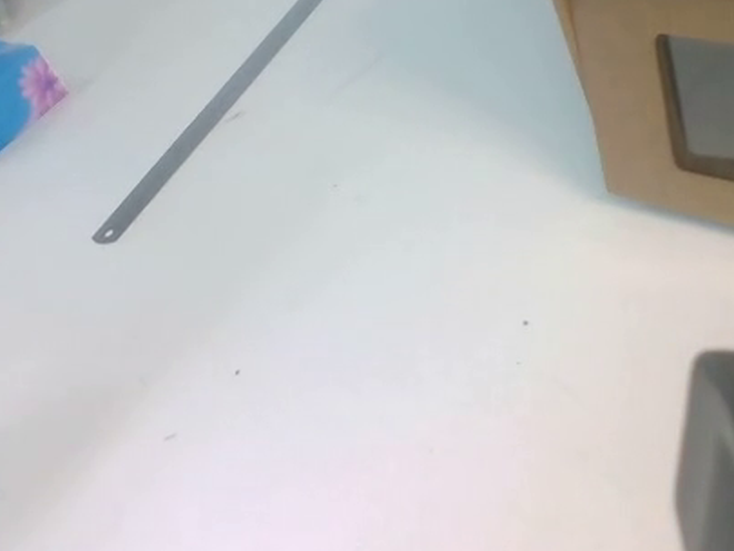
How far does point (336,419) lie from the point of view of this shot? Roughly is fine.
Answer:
It's roughly 57 cm from the lens.
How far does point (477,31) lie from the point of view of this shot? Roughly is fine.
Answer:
It's roughly 81 cm from the lens.
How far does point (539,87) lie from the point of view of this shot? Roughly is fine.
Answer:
It's roughly 72 cm from the lens.
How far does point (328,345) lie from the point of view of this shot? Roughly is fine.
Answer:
It's roughly 62 cm from the lens.
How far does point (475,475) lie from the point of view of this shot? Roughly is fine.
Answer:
It's roughly 51 cm from the lens.
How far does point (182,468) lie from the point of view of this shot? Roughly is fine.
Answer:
It's roughly 59 cm from the lens.
